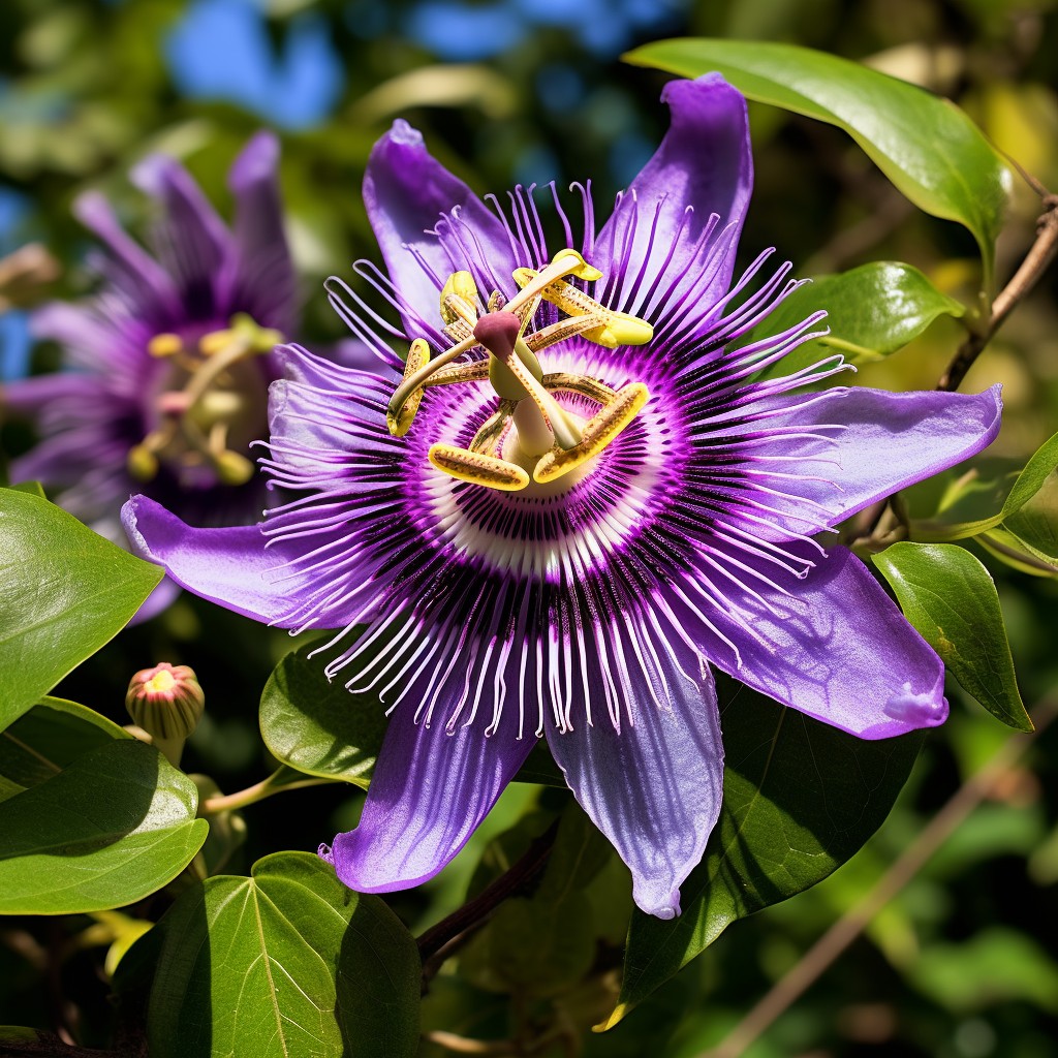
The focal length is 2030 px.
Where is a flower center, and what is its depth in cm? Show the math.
Pixel: (522, 378)
Endpoints: (443, 471), (600, 272)
Apparent span = √((600 - 443)² + (471 - 272)²) = 253 px
True span ≈ 2.4 cm
Distance from the camera = focal length × true span / apparent span = 2030 × 2.4 / 253 = 19.3 cm
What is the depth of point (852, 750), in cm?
17.3
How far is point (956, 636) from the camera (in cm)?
17.1
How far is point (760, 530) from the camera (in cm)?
18.1
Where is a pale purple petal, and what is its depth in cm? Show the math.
Pixel: (653, 772)
Endpoints: (647, 629), (649, 913)
Apparent span = √((649 - 647)² + (913 - 629)²) = 284 px
True span ≈ 2.4 cm
Distance from the camera = focal length × true span / apparent span = 2030 × 2.4 / 284 = 17.2 cm
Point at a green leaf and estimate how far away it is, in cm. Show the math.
Pixel: (869, 119)
Endpoints: (653, 42), (1005, 194)
Apparent span = √((1005 - 653)² + (194 - 42)²) = 383 px
True span ≈ 3.8 cm
Distance from the camera = focal length × true span / apparent span = 2030 × 3.8 / 383 = 20.1 cm
